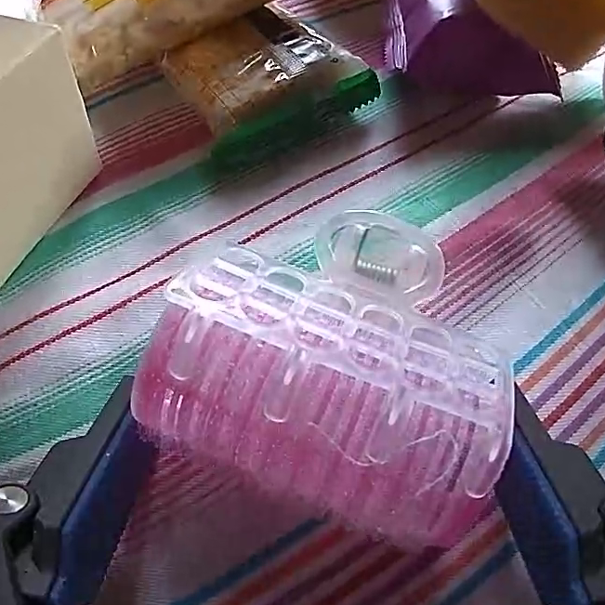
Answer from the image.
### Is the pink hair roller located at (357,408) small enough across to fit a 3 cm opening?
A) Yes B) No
B

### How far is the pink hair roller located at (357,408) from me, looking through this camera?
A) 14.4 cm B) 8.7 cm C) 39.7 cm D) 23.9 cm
B

